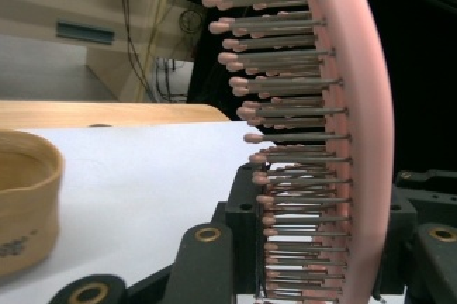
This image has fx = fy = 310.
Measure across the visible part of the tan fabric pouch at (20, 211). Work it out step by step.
Physical span ≈ 9.2 cm
Edge pixels: (20, 132), (20, 269)
Span in pixels = 269 − 132 = 137 px
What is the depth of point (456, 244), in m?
0.066
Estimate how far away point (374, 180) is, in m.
0.070
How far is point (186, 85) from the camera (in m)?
1.946
